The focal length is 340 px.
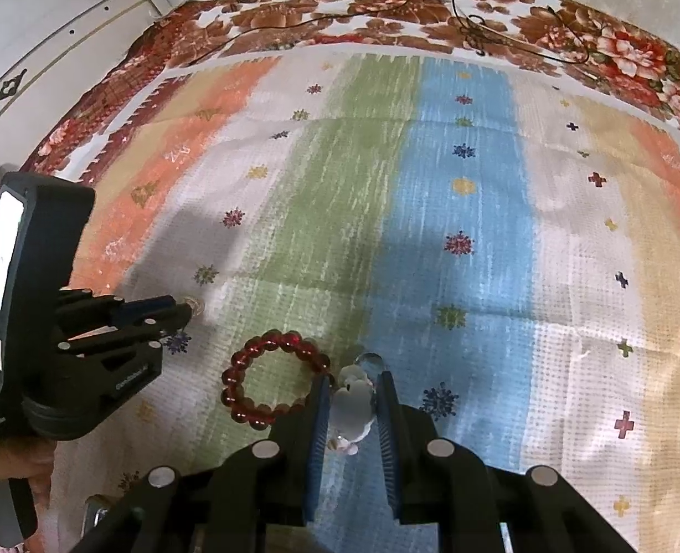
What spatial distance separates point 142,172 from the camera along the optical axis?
0.36m

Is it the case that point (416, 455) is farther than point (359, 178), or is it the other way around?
point (359, 178)

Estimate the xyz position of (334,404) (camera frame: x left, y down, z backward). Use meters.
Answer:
(0.002, 0.046, -0.116)

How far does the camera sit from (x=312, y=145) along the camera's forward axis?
0.33 m

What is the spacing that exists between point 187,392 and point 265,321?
0.251ft

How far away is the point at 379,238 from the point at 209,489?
0.707 ft

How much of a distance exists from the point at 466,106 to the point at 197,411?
40.2cm

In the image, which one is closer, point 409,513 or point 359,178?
point 409,513

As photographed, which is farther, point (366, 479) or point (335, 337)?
point (335, 337)

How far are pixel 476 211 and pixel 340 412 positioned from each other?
204 millimetres

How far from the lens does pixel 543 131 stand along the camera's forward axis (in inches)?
12.21

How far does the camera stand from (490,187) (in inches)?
10.54

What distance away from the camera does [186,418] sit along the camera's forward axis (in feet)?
0.66

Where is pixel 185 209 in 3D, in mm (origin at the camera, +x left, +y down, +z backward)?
(150, -67, -304)

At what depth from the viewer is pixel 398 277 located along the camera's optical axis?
23.6 cm

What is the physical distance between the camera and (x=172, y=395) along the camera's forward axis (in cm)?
21.0

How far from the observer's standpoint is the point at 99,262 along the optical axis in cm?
29.0

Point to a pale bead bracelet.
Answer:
(351, 406)
